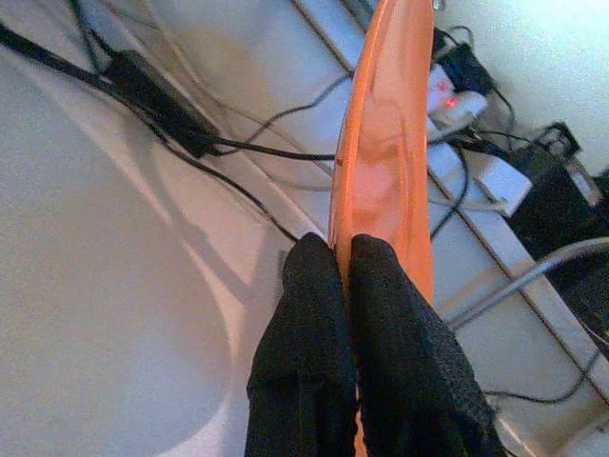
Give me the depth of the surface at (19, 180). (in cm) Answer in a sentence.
The surface at (19, 180) sits 21.4 cm from the camera.
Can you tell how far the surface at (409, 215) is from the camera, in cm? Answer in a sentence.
Along the camera's viewing axis, the surface at (409, 215) is 21.5 cm out.
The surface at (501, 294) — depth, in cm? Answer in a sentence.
The distance from the camera to the surface at (501, 294) is 54.6 cm.
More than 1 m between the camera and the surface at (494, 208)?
no
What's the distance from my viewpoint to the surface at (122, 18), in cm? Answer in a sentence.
Relative to the camera, the surface at (122, 18) sits at a depth of 44.8 cm.
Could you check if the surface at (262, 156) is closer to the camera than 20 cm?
no
